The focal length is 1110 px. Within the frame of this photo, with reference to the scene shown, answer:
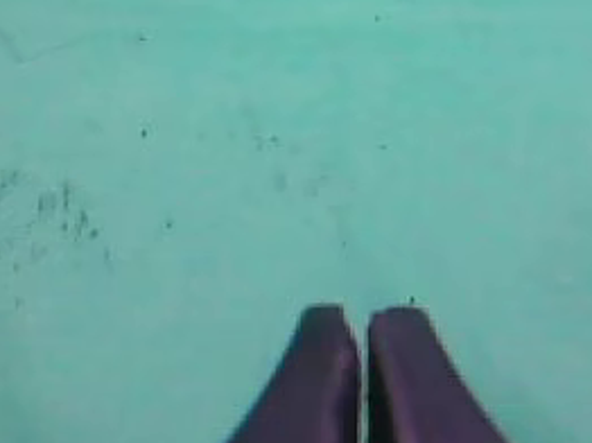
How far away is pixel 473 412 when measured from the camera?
9.5 centimetres

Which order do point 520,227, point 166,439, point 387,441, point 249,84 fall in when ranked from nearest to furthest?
point 387,441
point 166,439
point 520,227
point 249,84

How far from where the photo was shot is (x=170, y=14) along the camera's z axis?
1.339 ft

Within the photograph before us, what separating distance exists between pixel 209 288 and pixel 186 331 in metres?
0.015

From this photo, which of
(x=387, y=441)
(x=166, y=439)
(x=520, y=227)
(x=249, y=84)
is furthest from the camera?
(x=249, y=84)

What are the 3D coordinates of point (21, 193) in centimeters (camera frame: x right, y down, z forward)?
(-8.5, -0.9, 35.2)

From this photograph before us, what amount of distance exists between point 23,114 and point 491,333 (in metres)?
0.179

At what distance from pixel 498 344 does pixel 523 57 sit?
11.6 cm

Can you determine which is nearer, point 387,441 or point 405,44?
point 387,441

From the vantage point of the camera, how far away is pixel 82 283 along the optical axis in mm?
323

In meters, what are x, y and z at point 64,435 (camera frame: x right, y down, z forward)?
(-0.057, 0.051, 0.289)

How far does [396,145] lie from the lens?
13.48 inches

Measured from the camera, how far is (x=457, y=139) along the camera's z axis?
1.118 ft

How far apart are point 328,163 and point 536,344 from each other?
90 mm

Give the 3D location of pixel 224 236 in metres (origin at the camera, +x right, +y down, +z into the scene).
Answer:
(-0.021, 0.004, 0.327)

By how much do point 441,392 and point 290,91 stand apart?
0.907 feet

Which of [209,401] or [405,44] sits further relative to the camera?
[405,44]

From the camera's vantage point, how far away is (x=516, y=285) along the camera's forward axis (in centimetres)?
29.9

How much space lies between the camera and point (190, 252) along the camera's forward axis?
325 mm

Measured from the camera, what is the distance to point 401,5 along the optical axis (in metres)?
0.392

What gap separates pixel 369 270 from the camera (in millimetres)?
310

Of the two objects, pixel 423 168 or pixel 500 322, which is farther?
pixel 423 168

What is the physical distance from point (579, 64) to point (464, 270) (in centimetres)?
9.5
